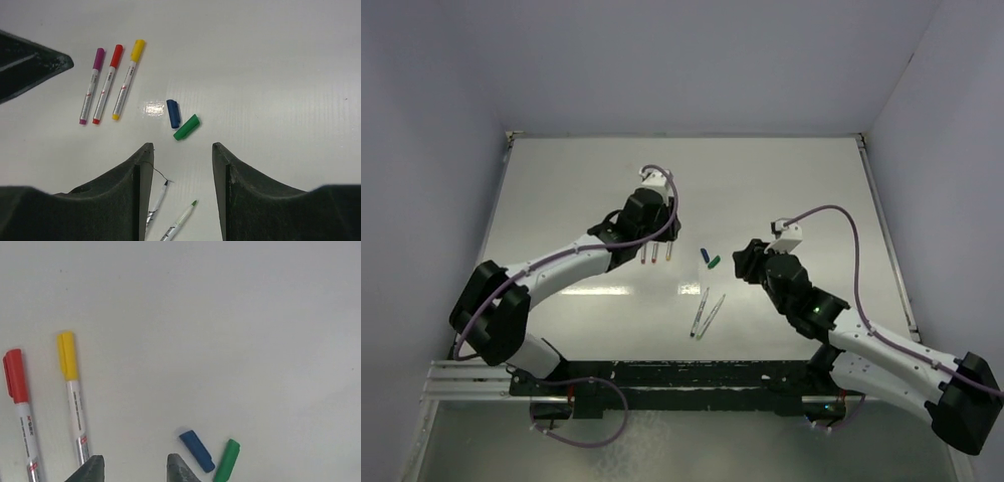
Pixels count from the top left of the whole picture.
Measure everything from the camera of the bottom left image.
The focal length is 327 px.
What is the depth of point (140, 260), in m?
0.298
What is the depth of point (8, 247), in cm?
26.6
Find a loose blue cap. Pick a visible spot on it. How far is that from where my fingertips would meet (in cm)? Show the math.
Where the fingertips would meet: pixel (135, 461), depth ≈ 14.8 cm
Loose blue cap: pixel (198, 451), depth ≈ 28.2 cm
Forward = object depth − fingertip depth = 28.2 − 14.8 = 13.4 cm
Right of the fingertips ≈ 4.7 cm
Down from the fingertips ≈ 1.4 cm
Straight-line distance = √(forward² + right² + down²) = √(13.4² + 4.7² + 1.4²) = 14.3 cm
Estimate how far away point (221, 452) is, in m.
0.297
